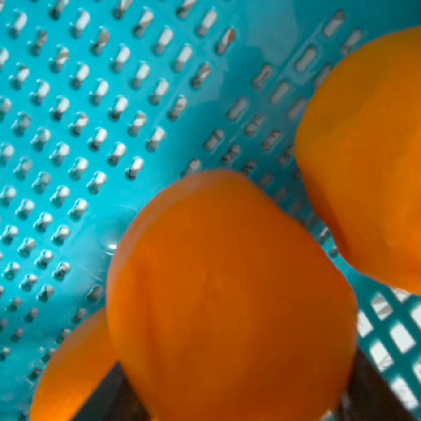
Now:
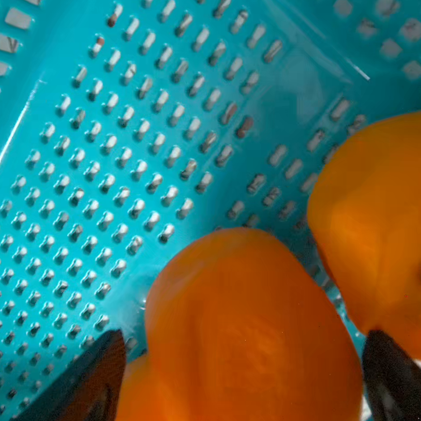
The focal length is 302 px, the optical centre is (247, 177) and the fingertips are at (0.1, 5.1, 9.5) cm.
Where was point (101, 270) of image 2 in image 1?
[58, 212]
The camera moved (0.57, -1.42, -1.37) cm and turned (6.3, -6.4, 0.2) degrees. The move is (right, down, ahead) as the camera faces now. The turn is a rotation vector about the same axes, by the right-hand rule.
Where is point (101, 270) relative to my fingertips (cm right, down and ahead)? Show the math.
Match in image 1: (58, 212)
Lens distortion: small, but non-square pixels can throw off triangulation
Depth ≈ 15.1 cm
Right of the camera ≈ -7.3 cm
Down from the camera ≈ 4.3 cm
Offset = (right, down, depth) - fingertips = (-7.3, 4.3, 15.1) - (0.1, 5.1, 9.5) = (-7.4, -0.8, 5.6) cm
Between the fingers? no
